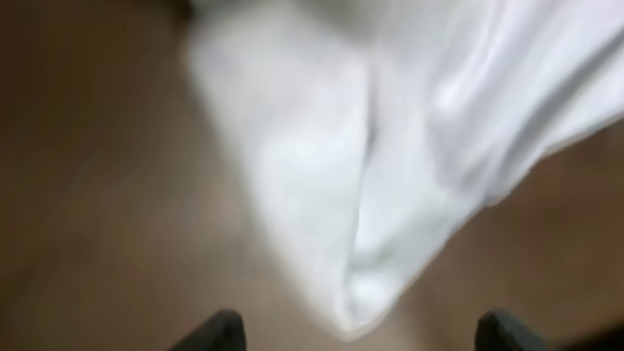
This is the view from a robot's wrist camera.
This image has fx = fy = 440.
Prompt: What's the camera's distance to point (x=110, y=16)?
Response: Around 0.16 m.

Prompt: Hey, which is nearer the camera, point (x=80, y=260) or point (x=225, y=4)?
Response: Point (x=225, y=4).

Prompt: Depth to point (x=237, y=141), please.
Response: Around 0.19 m.

